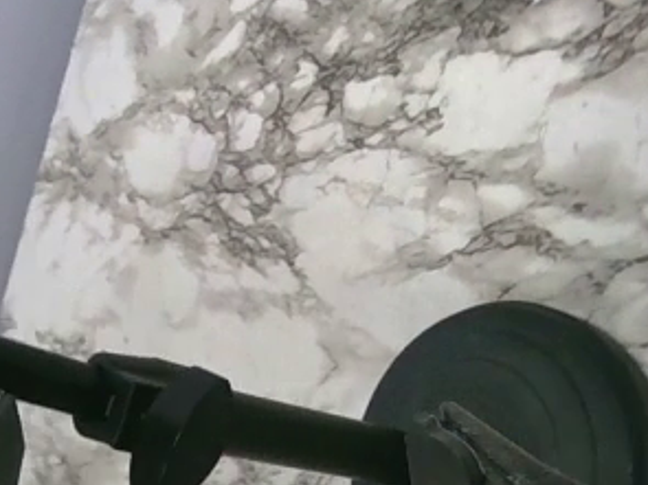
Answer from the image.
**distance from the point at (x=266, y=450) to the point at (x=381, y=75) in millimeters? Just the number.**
225

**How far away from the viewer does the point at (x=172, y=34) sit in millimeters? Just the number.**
556

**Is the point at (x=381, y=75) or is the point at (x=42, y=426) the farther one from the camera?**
point at (x=42, y=426)

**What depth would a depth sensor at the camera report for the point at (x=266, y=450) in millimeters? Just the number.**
195

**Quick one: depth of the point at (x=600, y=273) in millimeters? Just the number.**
272

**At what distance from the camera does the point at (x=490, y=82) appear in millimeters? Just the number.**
332

